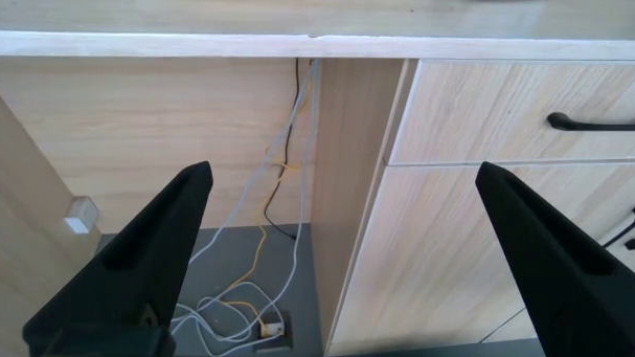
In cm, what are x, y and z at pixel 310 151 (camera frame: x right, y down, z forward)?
(-2.2, -7.5, 99.3)

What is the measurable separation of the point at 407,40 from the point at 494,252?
0.466m

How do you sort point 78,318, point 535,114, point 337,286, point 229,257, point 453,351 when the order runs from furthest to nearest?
point 229,257, point 453,351, point 337,286, point 535,114, point 78,318

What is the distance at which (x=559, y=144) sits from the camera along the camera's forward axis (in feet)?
1.261

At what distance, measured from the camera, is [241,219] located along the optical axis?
121.5cm

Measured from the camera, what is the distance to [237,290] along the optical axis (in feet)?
3.565

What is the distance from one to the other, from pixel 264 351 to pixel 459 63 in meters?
0.963

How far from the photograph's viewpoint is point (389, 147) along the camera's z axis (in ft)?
1.172

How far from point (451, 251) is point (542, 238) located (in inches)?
20.46

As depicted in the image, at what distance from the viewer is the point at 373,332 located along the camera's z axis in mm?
821

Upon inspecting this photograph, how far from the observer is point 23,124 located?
85.7 cm

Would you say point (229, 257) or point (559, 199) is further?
point (229, 257)

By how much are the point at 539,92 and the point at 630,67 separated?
80mm

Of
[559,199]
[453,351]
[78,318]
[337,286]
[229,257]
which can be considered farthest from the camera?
[229,257]

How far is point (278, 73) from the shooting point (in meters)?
0.813

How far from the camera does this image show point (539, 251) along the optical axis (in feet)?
0.301

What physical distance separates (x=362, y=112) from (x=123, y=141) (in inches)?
29.73

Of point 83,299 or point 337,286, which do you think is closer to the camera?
point 83,299

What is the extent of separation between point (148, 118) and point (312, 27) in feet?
2.461

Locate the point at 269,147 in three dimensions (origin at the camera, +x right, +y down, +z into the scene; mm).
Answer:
(-137, -86, 977)

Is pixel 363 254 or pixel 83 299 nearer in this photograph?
pixel 83 299

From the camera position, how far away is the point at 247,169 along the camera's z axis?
3.399 ft

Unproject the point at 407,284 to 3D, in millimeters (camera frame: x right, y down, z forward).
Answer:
(169, 201, 643)
